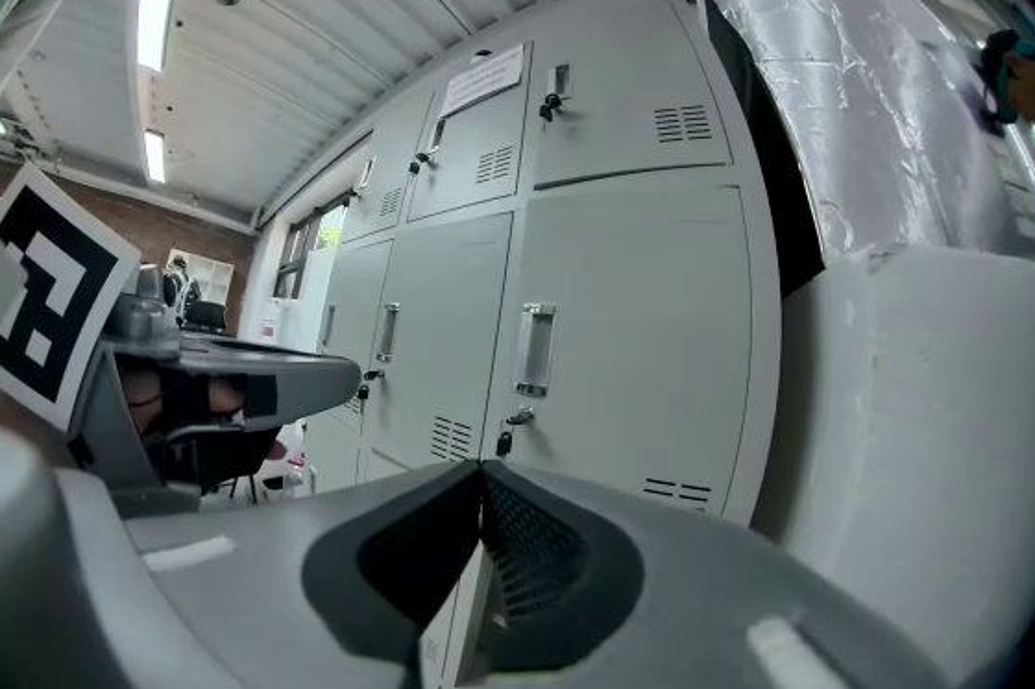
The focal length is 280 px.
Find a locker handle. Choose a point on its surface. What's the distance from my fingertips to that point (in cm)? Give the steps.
Where the fingertips would meet: pixel (469, 455), depth ≈ 10.7 cm
Locker handle: pixel (536, 335), depth ≈ 32.7 cm
Ahead = object depth − fingertip depth = 32.7 − 10.7 = 22.0 cm
Right of the fingertips ≈ 6.7 cm
Down from the fingertips ≈ -4.0 cm
Total distance = √(ahead² + right² + down²) = √(22.0² + 6.7² + (-4.0)²) = 23.3 cm
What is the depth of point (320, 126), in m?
1.998
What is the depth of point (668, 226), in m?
0.266
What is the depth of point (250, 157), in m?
2.303
